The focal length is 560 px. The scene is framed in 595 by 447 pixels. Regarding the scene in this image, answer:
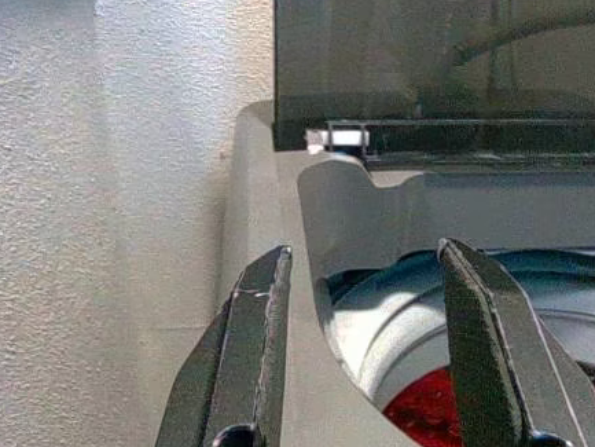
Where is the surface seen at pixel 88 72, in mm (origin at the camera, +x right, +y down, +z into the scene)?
(-184, -133, 484)

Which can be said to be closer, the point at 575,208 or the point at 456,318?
the point at 456,318

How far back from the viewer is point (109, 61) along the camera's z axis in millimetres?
523

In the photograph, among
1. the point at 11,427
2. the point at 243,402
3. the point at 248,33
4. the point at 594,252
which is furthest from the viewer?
the point at 248,33

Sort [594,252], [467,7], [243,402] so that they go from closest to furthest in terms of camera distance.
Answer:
1. [243,402]
2. [467,7]
3. [594,252]

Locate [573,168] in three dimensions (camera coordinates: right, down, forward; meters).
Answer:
(0.199, -0.040, 0.401)

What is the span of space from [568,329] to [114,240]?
1.439ft

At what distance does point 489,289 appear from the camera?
8.8cm

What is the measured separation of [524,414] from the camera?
0.069 m

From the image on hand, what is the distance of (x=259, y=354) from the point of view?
7.9cm

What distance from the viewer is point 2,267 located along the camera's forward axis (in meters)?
0.305

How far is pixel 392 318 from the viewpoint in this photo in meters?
0.448

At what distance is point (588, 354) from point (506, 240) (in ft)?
0.611

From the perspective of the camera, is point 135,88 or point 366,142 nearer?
point 366,142

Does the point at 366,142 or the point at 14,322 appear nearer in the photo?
the point at 14,322

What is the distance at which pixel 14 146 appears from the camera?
326 mm

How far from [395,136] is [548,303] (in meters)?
0.224

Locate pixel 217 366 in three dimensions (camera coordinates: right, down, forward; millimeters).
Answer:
(-11, 20, 79)

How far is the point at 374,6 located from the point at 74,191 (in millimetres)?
265

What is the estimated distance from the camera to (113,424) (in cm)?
46.2

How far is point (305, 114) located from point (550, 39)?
192mm

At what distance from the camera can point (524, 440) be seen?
2.67 inches

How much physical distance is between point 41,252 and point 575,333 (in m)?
0.456
